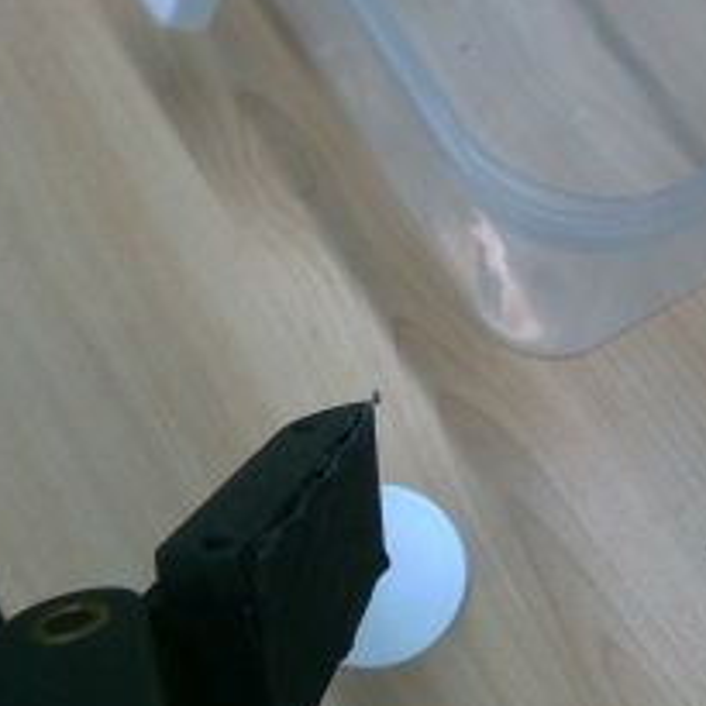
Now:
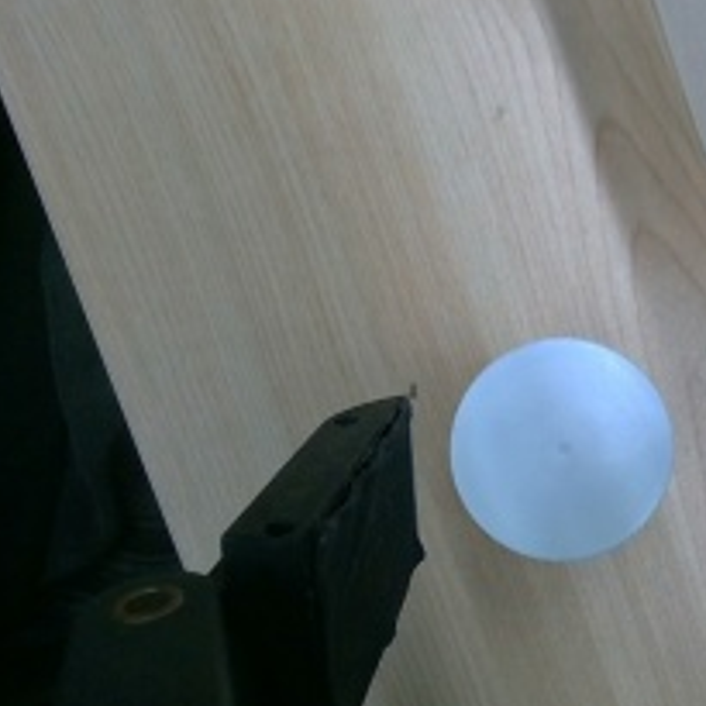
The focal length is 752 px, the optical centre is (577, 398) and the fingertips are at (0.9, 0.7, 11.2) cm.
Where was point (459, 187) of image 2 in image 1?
[291, 395]
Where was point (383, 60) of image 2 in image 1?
[214, 314]
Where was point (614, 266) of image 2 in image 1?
[429, 429]
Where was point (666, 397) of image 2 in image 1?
[490, 524]
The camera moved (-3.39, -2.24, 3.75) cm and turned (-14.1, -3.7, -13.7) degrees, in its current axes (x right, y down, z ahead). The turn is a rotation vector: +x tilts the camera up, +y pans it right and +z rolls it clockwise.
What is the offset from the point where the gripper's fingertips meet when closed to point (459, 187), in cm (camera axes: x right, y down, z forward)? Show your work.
In image 1: (291, 395)
Lens distortion: small
Without the rotation = (291, 395) rotated by (14.1, 3.7, 13.7) degrees = (366, 145)
Disparity in x = 366 − 459 = -93 px
Pixels from centre = 366 − 577 = -211 px
Depth = (focal length × move right − pixels from centre × move ahead) ÷ disparity = (752 × (-3.39) − (-211) × 3.75) ÷ (-93) = (-2549.28 − (-791.25)) ÷ (-93) = -1758.03 ÷ (-93) = 18.9 cm
Right of the camera = (x − centre x) × depth ÷ focal length = (459 − 577) × 18.9 ÷ 752 = -3.0 cm
Down from the camera = (y − centre y) × depth ÷ focal length = (187 − 398) × 18.9 ÷ 752 = -5.3 cm
Offset = (right, down, depth) − fingertips = (-3.0, -5.3, 18.9) − (0.9, 0.7, 11.2) = (-3.9, -6.0, 7.7) cm
Would the fingertips close on that exact spot? no
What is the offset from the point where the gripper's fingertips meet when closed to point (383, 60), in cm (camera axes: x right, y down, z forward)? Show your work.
In image 1: (214, 314)
Lens distortion: small
Without the rotation = (214, 314) rotated by (14.1, 3.7, 13.7) degrees = (302, 40)
Disparity in x = 302 − 383 = -81 px
Pixels from centre = 302 − 577 = -275 px
Depth = (focal length × move right − pixels from centre × move ahead) ÷ disparity = (752 × (-3.39) − (-275) × 3.75) ÷ (-81) = (-2549.28 − (-1031.25)) ÷ (-81) = -1518.03 ÷ (-81) = 18.7 cm
Right of the camera = (x − centre x) × depth ÷ focal length = (383 − 577) × 18.7 ÷ 752 = -4.8 cm
Down from the camera = (y − centre y) × depth ÷ focal length = (60 − 398) × 18.7 ÷ 752 = -8.4 cm
Offset = (right, down, depth) − fingertips = (-4.8, -8.4, 18.7) − (0.9, 0.7, 11.2) = (-5.7, -9.1, 7.5) cm
Would the fingertips close on that exact spot? no
